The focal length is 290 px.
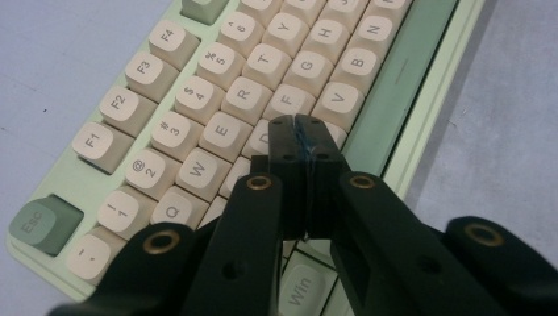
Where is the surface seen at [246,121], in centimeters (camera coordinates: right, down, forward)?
(-1.4, -1.6, 12.3)

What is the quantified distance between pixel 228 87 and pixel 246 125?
0.069 ft

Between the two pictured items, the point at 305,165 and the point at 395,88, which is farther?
the point at 395,88

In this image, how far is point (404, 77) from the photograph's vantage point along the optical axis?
0.385 ft

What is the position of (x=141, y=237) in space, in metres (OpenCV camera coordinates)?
(-0.030, 0.017, 0.062)

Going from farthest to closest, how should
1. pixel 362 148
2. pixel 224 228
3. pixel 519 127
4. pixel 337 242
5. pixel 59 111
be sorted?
pixel 59 111
pixel 519 127
pixel 362 148
pixel 337 242
pixel 224 228

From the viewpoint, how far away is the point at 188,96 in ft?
0.400

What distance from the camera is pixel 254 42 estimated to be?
5.20 inches

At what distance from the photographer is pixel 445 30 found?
0.429 ft

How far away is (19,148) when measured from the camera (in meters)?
0.171

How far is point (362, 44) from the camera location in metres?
0.125

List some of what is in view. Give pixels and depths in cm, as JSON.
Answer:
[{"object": "green space bar", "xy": [395, 84], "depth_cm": 11.7}, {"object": "keyboard", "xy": [198, 112], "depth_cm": 12.1}]

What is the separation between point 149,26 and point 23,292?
0.166m

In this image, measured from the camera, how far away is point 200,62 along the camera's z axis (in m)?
0.126

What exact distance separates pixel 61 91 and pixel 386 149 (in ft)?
0.648

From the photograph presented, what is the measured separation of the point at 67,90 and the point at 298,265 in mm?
181

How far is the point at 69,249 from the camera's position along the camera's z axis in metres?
0.114

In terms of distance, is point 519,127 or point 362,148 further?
point 519,127
